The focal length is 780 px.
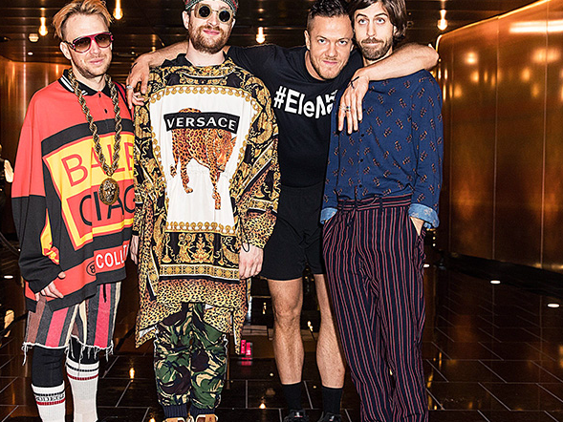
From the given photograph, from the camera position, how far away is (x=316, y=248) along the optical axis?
3.29m

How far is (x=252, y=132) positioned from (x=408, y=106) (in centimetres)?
57

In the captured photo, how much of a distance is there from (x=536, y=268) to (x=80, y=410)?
7.49 metres

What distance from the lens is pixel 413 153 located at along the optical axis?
2826 mm

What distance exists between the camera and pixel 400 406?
113 inches

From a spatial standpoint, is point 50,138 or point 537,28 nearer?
point 50,138

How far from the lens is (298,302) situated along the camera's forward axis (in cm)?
329

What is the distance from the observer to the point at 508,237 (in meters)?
10.2

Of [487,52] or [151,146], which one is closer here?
[151,146]

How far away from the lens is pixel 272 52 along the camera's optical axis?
3.13 metres

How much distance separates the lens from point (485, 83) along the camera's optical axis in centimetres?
1094

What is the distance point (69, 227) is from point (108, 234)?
0.16 meters

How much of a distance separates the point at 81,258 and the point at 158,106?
2.08 feet

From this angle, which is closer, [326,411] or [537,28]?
[326,411]

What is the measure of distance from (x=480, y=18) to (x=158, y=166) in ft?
28.5

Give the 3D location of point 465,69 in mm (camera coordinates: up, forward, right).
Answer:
(2066, 11520, 2676)

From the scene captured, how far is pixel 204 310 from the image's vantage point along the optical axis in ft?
9.65

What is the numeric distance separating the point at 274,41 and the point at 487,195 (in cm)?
449

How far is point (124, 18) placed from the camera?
10.7 m

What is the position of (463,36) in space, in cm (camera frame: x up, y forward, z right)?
(255, 1156, 264)

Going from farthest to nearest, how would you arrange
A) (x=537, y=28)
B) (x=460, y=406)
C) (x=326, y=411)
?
(x=537, y=28)
(x=460, y=406)
(x=326, y=411)

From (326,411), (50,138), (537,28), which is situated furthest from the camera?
(537,28)

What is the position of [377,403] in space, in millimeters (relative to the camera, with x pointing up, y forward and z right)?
(-721, 2927, 356)
